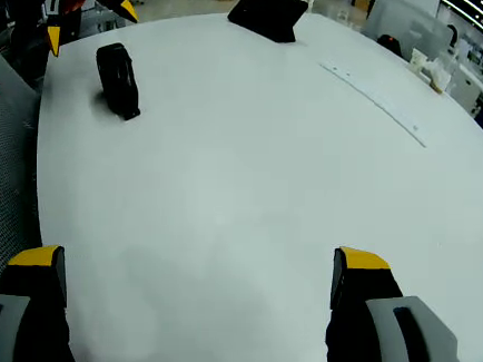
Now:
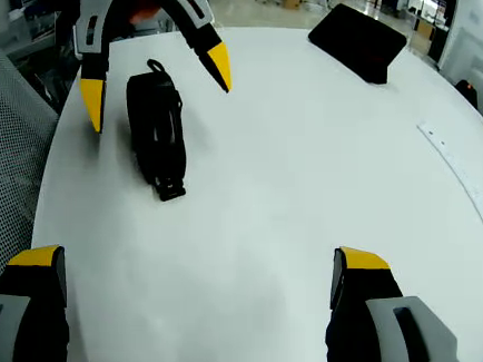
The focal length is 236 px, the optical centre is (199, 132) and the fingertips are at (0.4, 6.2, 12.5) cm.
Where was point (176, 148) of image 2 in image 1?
[131, 87]
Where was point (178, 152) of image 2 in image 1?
[133, 89]
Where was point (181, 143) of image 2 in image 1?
[134, 83]
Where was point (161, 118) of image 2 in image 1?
[121, 62]
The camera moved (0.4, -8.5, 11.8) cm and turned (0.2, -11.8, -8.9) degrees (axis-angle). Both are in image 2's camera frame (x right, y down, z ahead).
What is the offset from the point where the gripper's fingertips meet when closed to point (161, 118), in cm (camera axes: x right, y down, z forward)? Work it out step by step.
Match in image 1: (121, 62)
Lens distortion: too large to triangulate
Depth ≈ 19.6 cm
Right of the camera = (x − centre x) × depth / focal length = (161 − 199) × 19.6 / 236 = -3.2 cm
Down from the camera = (y − centre y) × depth / focal length = (118 − 132) × 19.6 / 236 = -1.2 cm
From the fingertips = (right, down, depth) − fingertips = (-3.2, -1.2, 19.6) − (0.4, 6.2, 12.5) = (-3.6, -7.4, 7.1) cm
Between the fingers? no
